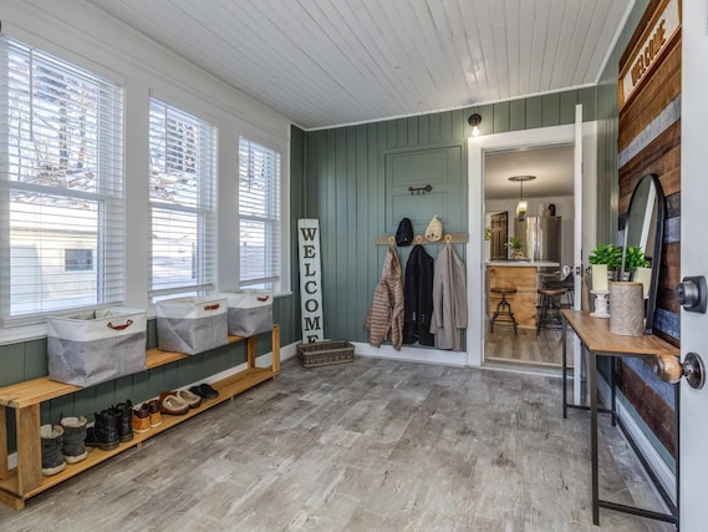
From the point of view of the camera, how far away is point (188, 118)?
309 centimetres

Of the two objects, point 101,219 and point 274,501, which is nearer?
point 274,501

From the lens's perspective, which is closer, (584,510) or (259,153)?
(584,510)

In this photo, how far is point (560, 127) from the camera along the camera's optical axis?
11.7 feet

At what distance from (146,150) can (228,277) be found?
4.00ft

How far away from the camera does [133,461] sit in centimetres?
218

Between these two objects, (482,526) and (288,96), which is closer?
(482,526)

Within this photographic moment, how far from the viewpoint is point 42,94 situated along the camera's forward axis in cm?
216

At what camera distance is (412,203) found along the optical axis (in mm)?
4200

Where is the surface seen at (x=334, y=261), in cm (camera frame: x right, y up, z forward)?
(-23, 6, 458)

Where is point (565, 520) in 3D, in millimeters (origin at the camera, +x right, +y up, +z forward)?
(912, -1093, 1646)

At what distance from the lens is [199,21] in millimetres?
2506

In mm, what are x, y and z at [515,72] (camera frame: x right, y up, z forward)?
(1343, 1599, 3177)

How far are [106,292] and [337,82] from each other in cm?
244

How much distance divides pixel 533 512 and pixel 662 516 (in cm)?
49

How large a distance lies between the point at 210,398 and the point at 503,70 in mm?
3453

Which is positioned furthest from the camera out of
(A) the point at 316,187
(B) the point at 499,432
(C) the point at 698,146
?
(A) the point at 316,187

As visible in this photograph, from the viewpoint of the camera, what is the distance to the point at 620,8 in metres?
2.33

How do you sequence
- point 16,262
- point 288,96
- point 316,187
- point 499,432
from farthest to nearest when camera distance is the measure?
point 316,187 > point 288,96 > point 499,432 > point 16,262

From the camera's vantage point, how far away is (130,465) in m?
2.14

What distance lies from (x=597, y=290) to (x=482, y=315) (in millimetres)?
1742

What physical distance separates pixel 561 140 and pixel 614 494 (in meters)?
2.93

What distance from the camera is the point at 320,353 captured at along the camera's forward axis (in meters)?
3.98
